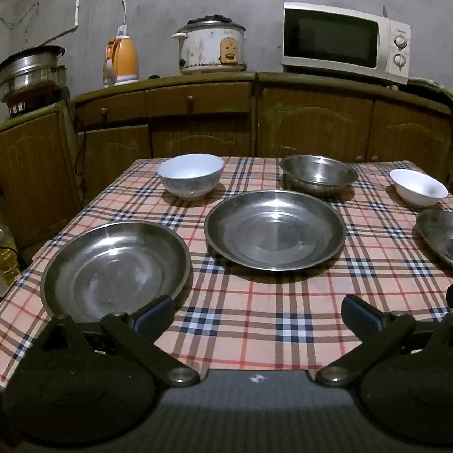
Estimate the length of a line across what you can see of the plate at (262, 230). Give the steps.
True size ≈ 20.5 cm
Edges: (204, 230), (345, 230)
Size in the image = 345 - 204 = 141 px
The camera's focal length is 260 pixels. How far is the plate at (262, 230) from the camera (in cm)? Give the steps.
Distance = focal length * true size / size in the image = 260 * 20.5 / 141 = 37.8 cm
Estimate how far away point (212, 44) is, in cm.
74.7
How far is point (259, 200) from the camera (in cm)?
46.0
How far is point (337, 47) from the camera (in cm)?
66.8
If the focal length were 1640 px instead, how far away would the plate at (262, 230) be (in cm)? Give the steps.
Distance = focal length * true size / size in the image = 1640 * 20.5 / 141 = 238.4 cm
